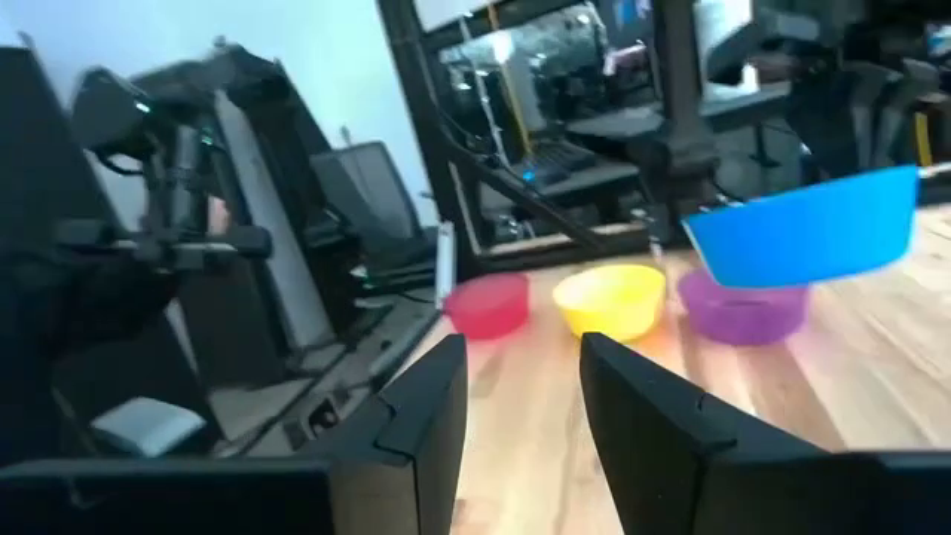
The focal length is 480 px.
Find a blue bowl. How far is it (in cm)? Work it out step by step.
Pixel: (820, 232)
Edges: (799, 189), (821, 280)
Size in pixels = sqrt((821 - 799)^2 + (280 - 189)^2) = 94 px
Physical size: about 4.7 cm
Depth = focal length * physical size / size in pixels = 480 * 4.7 / 94 = 24.0 cm
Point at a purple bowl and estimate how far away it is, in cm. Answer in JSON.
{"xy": [737, 317], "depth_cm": 43.5}
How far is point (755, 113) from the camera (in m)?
1.073
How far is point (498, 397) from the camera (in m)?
0.473
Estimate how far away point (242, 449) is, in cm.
229.7
